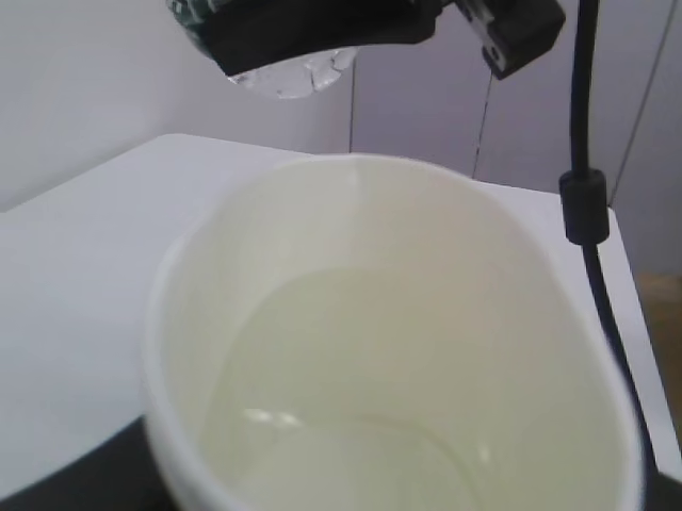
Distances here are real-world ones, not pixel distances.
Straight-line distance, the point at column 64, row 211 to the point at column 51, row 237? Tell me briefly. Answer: About 5.3 cm, straight-line.
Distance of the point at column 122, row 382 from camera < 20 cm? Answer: Nope
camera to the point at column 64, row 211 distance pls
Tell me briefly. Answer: I'd estimate 52.5 cm.
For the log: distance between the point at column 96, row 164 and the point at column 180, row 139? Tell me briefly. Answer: Best guess: 12.2 cm.
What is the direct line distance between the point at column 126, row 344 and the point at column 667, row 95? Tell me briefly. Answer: It's about 134.0 cm.
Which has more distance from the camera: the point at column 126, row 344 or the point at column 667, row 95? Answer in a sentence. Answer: The point at column 667, row 95 is the more distant one.
